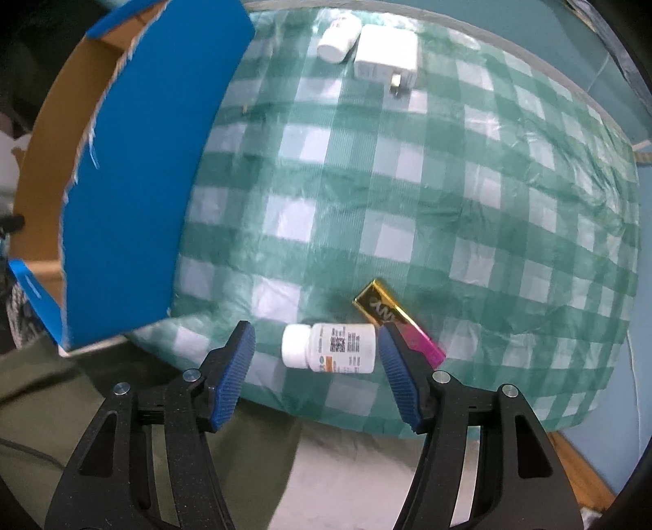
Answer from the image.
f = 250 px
How far does the camera sit from pixel 413,229 (centimeters)? Use a full sentence.
Answer: The picture puts pixel 413,229 at a depth of 15.9 cm.
Estimate the distance between the camera and pixel 248,379. [centimeters] Use a full sentence.
Answer: The depth at pixel 248,379 is 18.0 cm.
distance camera pixel 183,283
[centimeters] Use a full sentence.
Answer: From the lens, pixel 183,283 is about 18.7 cm away.
Can you tell how far pixel 206,218 is from the camera (centimeters)? Use a full sentence.
Answer: From the viewpoint of this photo, pixel 206,218 is 18.2 cm away.
